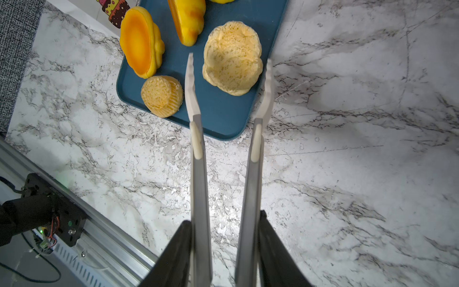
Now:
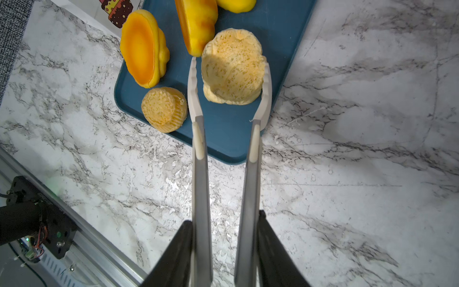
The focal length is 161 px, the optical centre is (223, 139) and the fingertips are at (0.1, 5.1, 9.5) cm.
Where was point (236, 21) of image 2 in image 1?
[223, 11]
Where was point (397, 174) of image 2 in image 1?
[378, 135]
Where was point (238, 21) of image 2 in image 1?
[225, 11]
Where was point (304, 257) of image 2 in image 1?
[298, 222]
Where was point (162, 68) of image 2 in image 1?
[158, 59]
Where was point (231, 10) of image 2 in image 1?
[217, 1]
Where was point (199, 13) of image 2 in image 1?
[188, 4]
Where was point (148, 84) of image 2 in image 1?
[146, 74]
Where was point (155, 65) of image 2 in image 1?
[152, 55]
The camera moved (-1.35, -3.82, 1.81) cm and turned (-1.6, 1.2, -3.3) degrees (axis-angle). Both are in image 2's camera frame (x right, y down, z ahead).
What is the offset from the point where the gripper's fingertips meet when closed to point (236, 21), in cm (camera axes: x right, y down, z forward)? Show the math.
In image 1: (223, 11)
Lens distortion: small, but non-square pixels can throw off triangulation
Depth ≈ 24.4 cm
Right of the camera ≈ 1.9 cm
Down from the camera ≈ -16.7 cm
From the fingertips = (right, down, depth) - fingertips = (1.9, -16.7, 24.4) - (0.1, 5.1, 9.5) = (1.8, -21.8, 14.9) cm
Between the fingers? no
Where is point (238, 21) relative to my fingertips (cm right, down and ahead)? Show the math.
In image 1: (225, 11)
Lens distortion: small, but non-square pixels can throw off triangulation
Depth ≈ 24.3 cm
Right of the camera ≈ 2.3 cm
Down from the camera ≈ -16.7 cm
From the fingertips = (right, down, depth) - fingertips = (2.3, -16.7, 24.3) - (0.1, 5.1, 9.5) = (2.2, -21.8, 14.8) cm
Between the fingers? no
